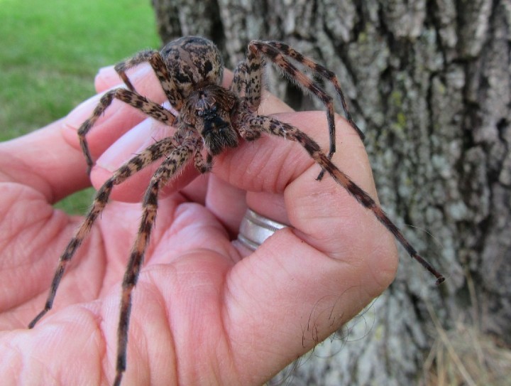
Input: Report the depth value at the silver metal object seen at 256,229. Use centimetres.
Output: ~16.9 cm
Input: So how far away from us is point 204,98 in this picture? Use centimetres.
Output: ~18.2 cm
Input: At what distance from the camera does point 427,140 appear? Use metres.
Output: ~0.190 m
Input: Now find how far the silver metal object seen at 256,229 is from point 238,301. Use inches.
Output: ~1.0 in
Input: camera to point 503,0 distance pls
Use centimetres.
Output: ~17.4 cm
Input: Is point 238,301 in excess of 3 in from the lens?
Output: Yes
